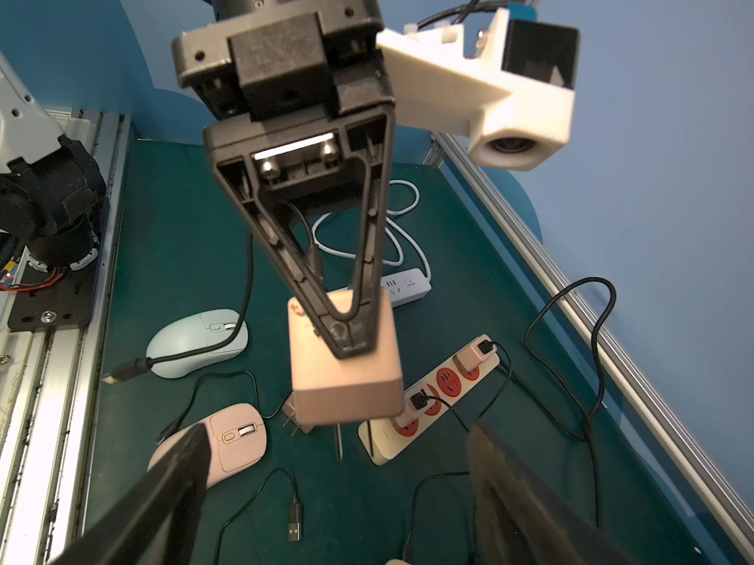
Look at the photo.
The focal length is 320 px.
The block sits 2 centimetres from the gripper's fingertips.
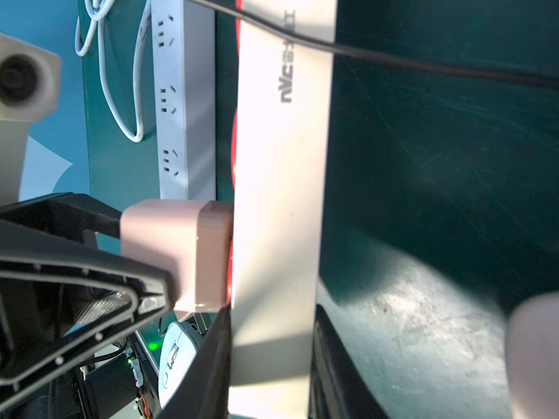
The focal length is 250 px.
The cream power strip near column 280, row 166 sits 6 centimetres from the gripper's fingertips.
